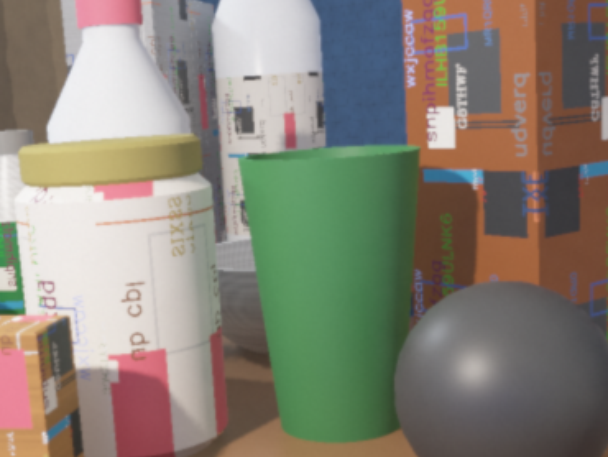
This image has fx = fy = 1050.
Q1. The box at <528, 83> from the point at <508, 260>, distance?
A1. 0.072 m

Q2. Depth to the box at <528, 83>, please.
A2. 0.421 m

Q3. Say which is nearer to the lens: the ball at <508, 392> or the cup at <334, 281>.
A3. the ball

